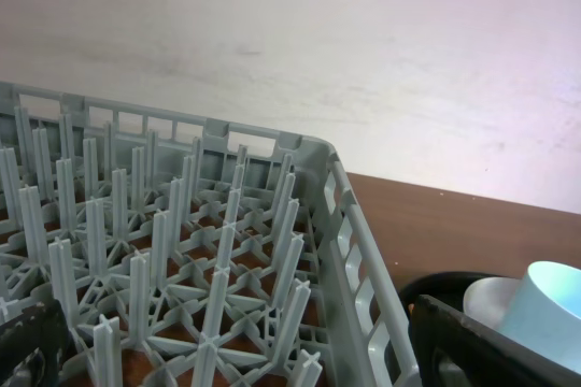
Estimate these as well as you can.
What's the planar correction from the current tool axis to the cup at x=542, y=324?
Right 229mm; down 131mm.

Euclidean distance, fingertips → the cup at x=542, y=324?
290mm.

